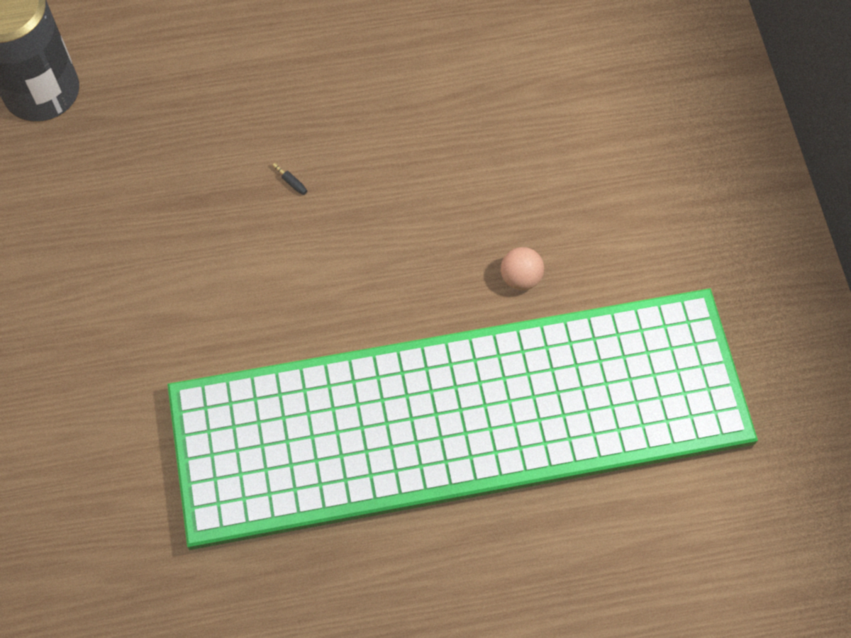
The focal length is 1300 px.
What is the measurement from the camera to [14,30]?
39.42 inches

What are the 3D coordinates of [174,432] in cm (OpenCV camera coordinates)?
(-19.0, 8.6, 98.5)

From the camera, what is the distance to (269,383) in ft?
3.272

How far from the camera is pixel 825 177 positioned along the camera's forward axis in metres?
1.063

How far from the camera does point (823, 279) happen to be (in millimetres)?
1055

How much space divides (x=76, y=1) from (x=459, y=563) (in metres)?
0.608

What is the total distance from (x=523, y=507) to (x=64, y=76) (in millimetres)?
517

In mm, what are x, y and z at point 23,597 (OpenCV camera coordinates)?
(-292, 203, 947)

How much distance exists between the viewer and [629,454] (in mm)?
980

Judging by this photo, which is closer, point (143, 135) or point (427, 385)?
point (427, 385)

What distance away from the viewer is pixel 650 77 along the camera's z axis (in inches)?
44.60

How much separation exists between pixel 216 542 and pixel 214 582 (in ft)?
0.094

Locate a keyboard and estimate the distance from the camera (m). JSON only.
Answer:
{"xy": [454, 417], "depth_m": 0.987}

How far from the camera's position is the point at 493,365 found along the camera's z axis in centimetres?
100.5

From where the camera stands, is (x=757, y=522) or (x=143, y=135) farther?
(x=143, y=135)

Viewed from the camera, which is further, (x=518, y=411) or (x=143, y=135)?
(x=143, y=135)

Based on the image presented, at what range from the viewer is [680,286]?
41.42 inches

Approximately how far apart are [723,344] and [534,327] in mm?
148
